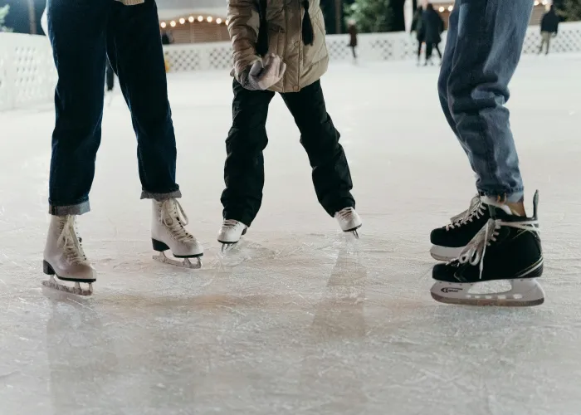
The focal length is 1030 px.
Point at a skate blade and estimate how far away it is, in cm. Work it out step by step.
Pixel: (501, 299)
Edge pixels: (431, 293), (544, 295)
Span in pixels = √((544 − 431)² + (295 − 293)²) = 113 px
Physical span ≈ 29.0 cm
Distance = focal length × physical span / span in pixels = 1030 × 29.0 / 113 = 264.3 cm
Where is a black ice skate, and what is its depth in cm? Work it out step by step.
Pixel: (499, 263)
Edge pixels: (437, 300), (538, 236)
Span in pixels = √((538 − 437)² + (300 − 236)²) = 120 px
Physical span ≈ 30.6 cm
Distance = focal length × physical span / span in pixels = 1030 × 30.6 / 120 = 262.6 cm
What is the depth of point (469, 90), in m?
2.63
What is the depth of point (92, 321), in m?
2.65
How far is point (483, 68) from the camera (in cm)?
260.4
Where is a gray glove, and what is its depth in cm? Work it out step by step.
Pixel: (263, 73)
Edge pixels: (242, 85), (284, 62)
Span in pixels = √((284 − 242)² + (85 − 62)²) = 48 px
Physical span ≈ 14.0 cm
Distance = focal length × physical span / span in pixels = 1030 × 14.0 / 48 = 300.4 cm
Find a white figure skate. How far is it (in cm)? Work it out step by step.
Pixel: (66, 258)
Edge pixels: (56, 216), (76, 294)
Span in pixels = √((76 − 56)² + (294 − 216)²) = 81 px
Physical span ≈ 22.8 cm
Distance = focal length × physical span / span in pixels = 1030 × 22.8 / 81 = 289.9 cm
